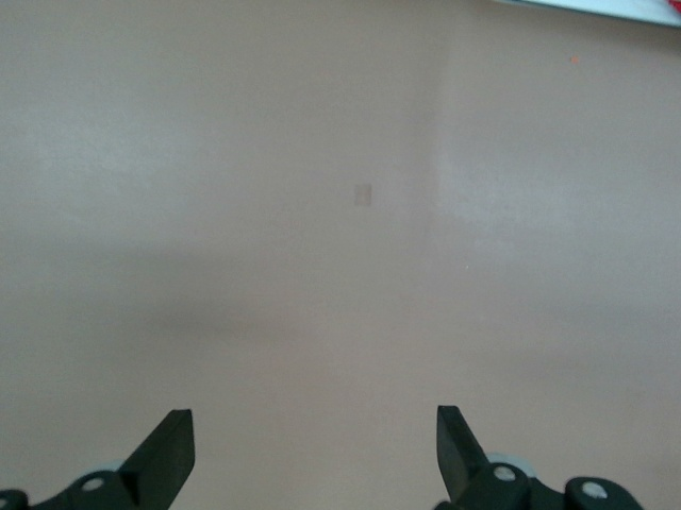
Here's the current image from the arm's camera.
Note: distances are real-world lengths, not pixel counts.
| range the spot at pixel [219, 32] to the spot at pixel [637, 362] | 75 cm |
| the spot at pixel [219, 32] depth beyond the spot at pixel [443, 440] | 40 cm |
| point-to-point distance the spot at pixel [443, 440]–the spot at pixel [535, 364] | 53 cm |
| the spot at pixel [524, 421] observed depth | 61 cm |
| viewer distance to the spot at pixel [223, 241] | 57 cm |
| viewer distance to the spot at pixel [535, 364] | 60 cm |
